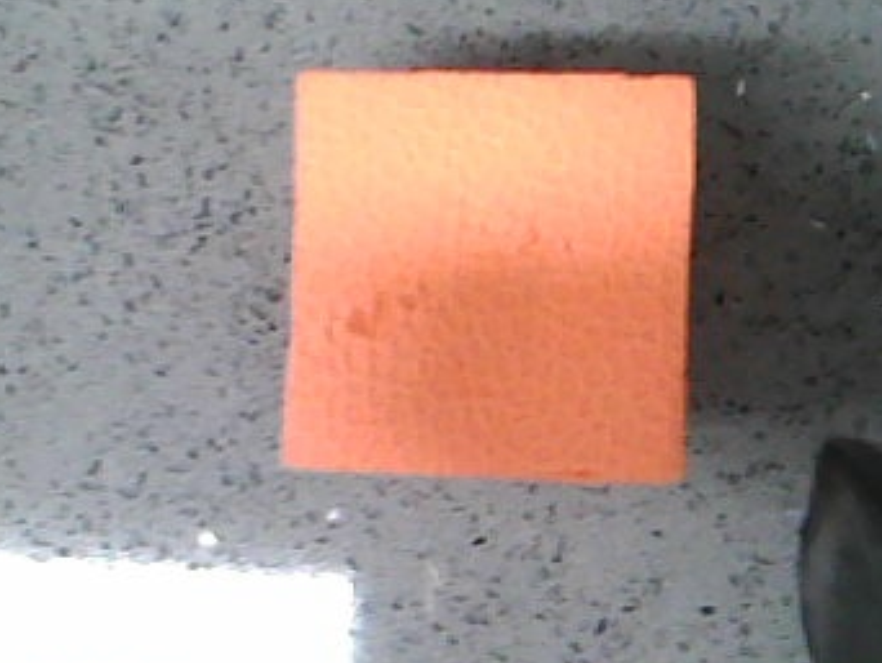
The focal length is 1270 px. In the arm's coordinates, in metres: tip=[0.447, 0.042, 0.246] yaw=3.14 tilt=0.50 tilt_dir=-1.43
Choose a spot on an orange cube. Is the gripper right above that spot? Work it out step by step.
Orange cube: at (491, 220)
Where the gripper would land: (457, 487)
Offset right in the picture ≈ 0.006 m
Offset up in the picture ≈ 0.039 m
Picture right, in the arm's axes = (cos(yaw), sin(yaw)) = (cos(3.14), sin(3.14)) = (-1.000, 0.002)
Picture up, in the arm's axes = (-sin(yaw), cos(yaw)) = (-0.002, -1.000)
Move = offset right × picture right + offset up × picture up = 0.006 × (-1.000, 0.002) + 0.039 × (-0.002, -1.000) = (-0.006, -0.039) m
New position = tip + move = (0.447, 0.042) + (-0.006, -0.039) = (0.441, 0.003) m
Distance to move = √((-0.006)² + (-0.039)²) = 0.039 m
Lined up (within 0.02 m)? 0.039 ≥ 0.02, so no
